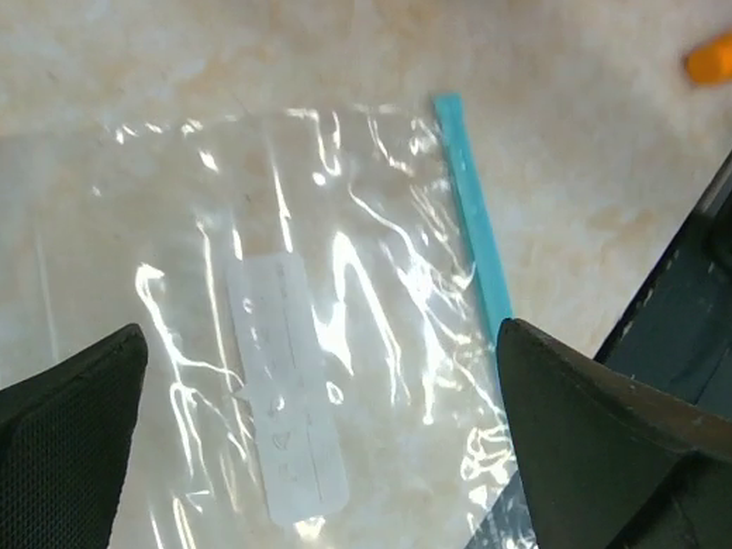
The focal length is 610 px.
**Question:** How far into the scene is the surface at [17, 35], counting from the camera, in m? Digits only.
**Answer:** 0.265

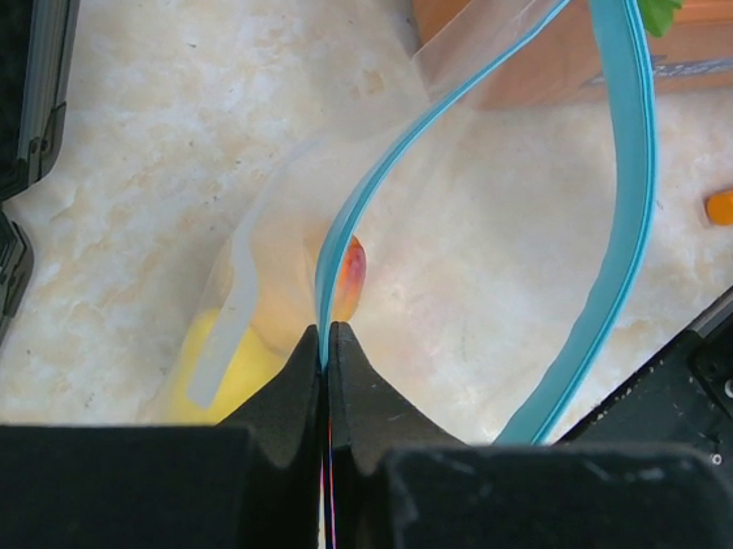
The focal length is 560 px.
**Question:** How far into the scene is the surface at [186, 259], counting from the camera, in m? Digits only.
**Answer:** 0.345

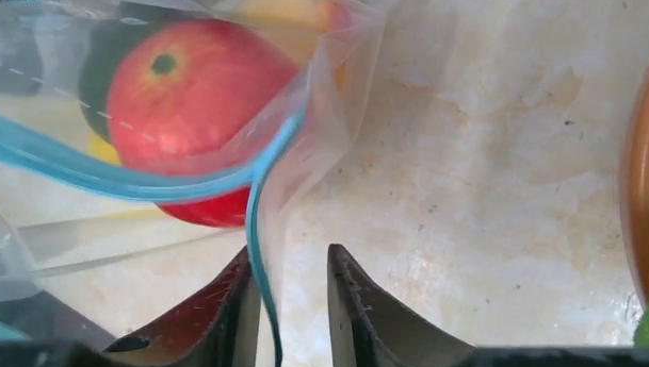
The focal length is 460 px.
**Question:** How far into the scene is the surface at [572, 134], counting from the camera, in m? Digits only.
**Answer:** 0.242

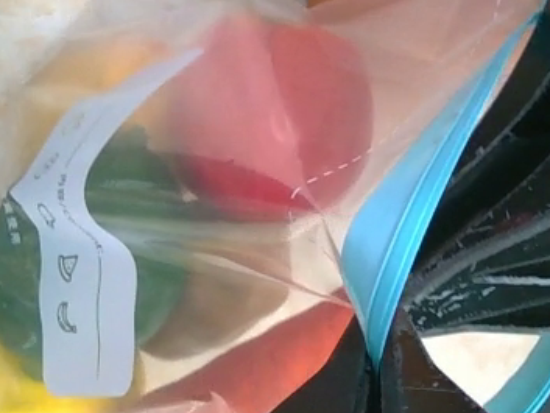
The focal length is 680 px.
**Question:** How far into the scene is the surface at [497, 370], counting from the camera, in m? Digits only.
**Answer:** 0.430

